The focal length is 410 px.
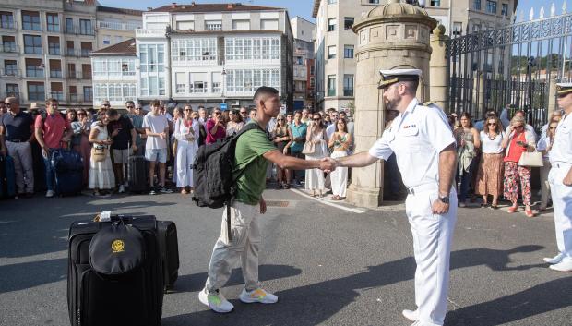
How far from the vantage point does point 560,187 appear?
5.02 metres

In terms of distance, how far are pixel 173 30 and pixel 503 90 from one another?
5013cm

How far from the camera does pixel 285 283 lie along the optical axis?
445 cm

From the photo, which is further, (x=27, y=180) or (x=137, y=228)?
(x=27, y=180)

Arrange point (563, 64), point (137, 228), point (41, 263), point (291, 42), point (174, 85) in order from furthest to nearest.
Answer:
point (291, 42) → point (174, 85) → point (563, 64) → point (41, 263) → point (137, 228)

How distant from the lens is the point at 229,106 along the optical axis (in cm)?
5116

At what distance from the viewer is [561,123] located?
516cm

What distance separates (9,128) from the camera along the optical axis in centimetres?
908

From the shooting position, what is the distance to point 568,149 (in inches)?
195

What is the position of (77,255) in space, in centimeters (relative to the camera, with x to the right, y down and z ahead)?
(-154, 68, 305)

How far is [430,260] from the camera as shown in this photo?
330cm

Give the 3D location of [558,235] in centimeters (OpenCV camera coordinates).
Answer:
(336, 90, 508)

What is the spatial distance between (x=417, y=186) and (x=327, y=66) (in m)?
46.9

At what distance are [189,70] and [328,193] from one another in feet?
150

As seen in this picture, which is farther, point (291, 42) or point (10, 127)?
point (291, 42)

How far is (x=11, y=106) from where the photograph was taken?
8.91 meters

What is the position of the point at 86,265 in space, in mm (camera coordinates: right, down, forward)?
(-1478, 758, 3055)

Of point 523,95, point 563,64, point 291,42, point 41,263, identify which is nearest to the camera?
point 41,263

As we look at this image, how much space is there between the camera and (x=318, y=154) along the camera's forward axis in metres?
9.80

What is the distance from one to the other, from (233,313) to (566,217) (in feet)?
13.4

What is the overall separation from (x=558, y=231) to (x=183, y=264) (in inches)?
182

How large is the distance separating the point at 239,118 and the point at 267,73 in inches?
1618

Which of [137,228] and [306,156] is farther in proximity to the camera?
[306,156]
